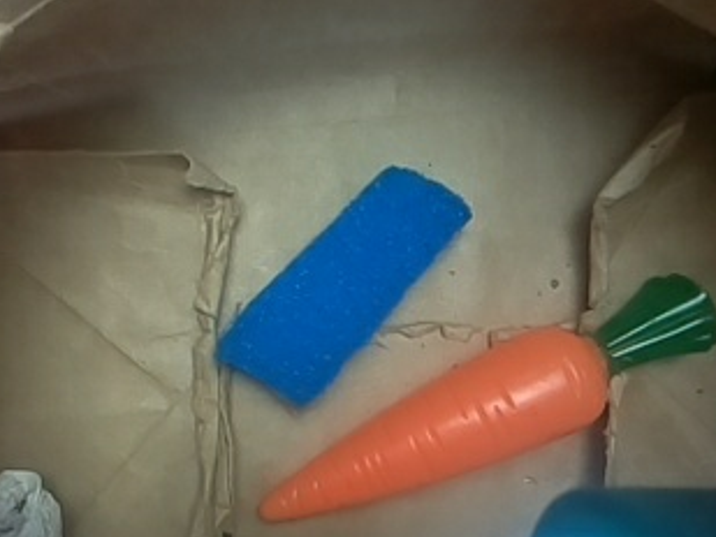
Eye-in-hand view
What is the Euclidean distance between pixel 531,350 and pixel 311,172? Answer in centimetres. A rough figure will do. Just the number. 8
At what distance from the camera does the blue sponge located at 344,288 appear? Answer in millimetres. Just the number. 196
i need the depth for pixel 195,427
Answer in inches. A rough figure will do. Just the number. 8
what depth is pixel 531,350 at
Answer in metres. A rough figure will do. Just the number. 0.21
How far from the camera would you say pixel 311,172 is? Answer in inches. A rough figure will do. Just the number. 9
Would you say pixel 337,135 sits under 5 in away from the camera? no
